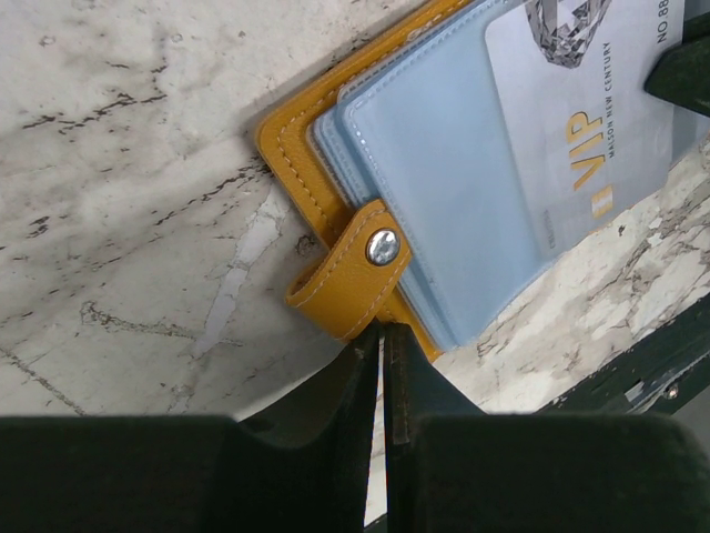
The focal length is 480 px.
Q: lateral offset of the strap at x=358, y=272 from the end effector's fingertips. (Unit: millimeters)
Answer:
left: 4 millimetres
